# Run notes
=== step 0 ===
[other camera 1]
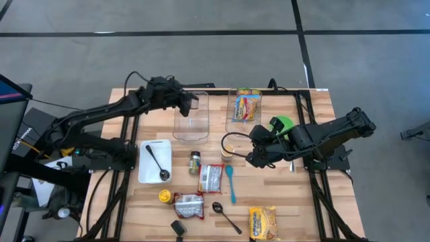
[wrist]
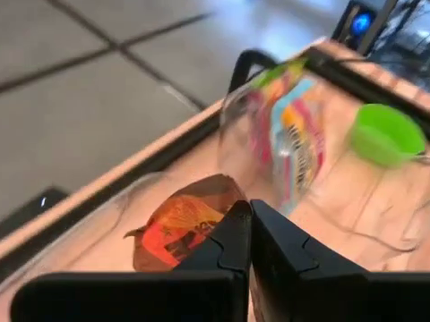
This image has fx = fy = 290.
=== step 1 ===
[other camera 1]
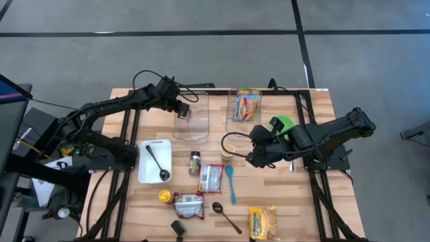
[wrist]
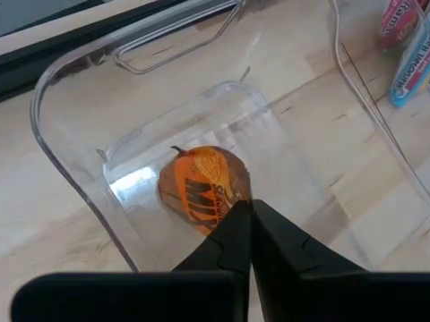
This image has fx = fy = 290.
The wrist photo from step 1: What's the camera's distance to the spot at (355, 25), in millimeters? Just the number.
311
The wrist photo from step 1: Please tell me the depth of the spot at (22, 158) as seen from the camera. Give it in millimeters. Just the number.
208
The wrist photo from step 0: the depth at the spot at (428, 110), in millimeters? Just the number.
585
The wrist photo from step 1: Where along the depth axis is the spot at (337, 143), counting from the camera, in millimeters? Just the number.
273
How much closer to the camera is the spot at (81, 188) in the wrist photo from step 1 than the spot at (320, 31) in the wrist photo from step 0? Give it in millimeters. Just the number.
2640
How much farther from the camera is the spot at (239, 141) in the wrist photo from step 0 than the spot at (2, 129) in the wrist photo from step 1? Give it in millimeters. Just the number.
254
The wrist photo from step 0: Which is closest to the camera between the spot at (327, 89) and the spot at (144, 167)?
spot at (144, 167)
